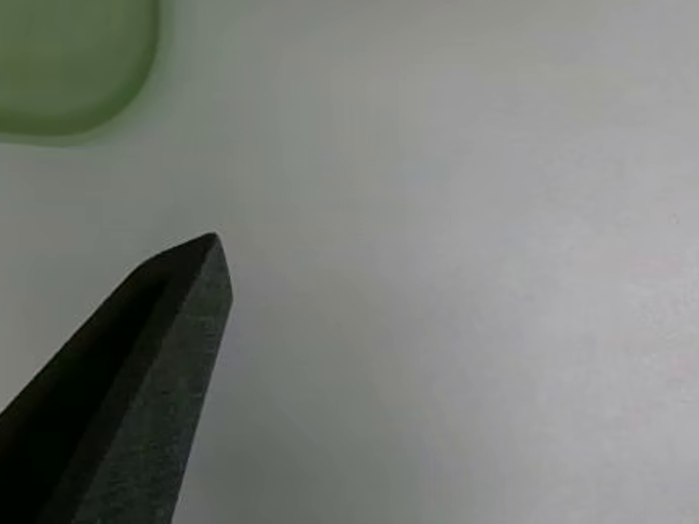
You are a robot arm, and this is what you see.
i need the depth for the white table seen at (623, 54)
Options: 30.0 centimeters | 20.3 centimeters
30.0 centimeters
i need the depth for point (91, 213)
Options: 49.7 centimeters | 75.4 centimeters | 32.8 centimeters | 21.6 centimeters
32.8 centimeters
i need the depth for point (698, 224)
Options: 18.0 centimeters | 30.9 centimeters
30.9 centimeters
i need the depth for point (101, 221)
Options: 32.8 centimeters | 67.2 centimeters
32.8 centimeters
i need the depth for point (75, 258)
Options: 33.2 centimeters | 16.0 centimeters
33.2 centimeters
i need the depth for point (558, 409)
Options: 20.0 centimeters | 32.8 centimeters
32.8 centimeters
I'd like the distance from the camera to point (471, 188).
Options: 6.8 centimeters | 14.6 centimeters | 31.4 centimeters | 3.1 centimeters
31.4 centimeters
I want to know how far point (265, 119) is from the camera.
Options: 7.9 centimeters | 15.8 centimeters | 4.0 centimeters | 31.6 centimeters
31.6 centimeters
